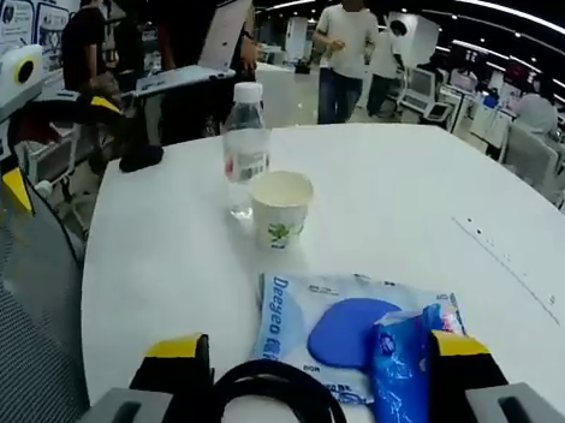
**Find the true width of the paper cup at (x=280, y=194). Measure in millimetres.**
56 millimetres.

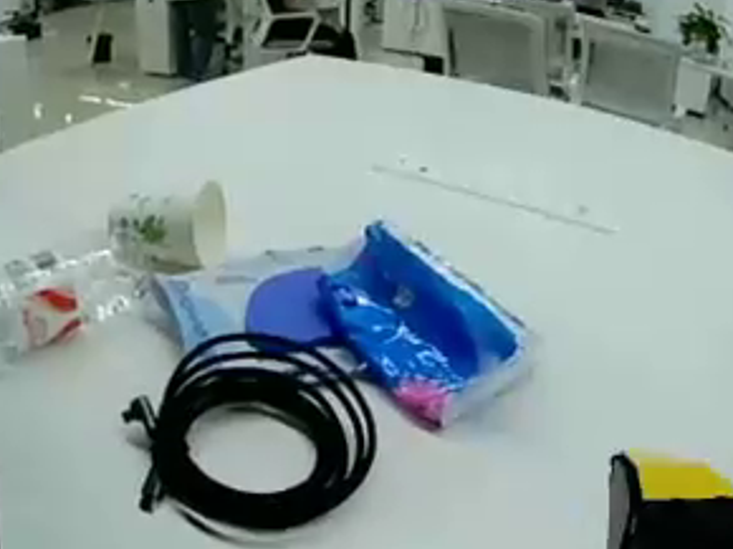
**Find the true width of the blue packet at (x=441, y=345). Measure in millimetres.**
82 millimetres.

